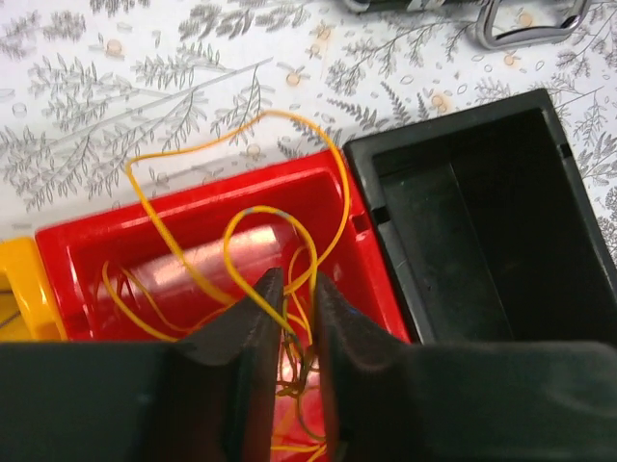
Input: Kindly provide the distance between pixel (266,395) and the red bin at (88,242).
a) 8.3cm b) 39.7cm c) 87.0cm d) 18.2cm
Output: a
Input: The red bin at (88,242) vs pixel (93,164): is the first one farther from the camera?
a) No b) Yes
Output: a
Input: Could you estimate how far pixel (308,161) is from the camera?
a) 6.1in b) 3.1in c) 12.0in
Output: a
